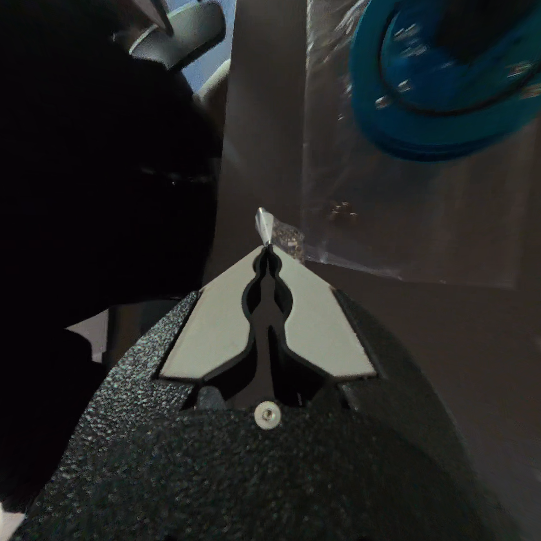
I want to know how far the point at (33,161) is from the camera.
230 millimetres
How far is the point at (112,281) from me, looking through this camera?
307 millimetres
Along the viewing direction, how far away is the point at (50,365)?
239 millimetres
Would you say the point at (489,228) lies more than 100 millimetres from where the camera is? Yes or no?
Yes
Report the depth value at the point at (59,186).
247 millimetres
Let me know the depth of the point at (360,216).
220 millimetres
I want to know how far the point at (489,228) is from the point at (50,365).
435 millimetres
